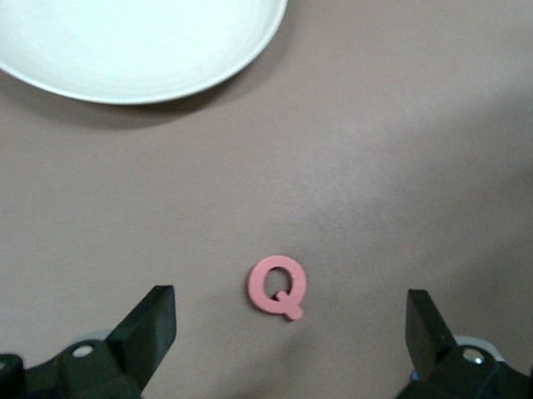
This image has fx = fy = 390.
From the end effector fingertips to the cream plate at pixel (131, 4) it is 22.3cm.
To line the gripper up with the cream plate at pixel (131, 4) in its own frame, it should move 11.4cm to the left and 15.7cm up.
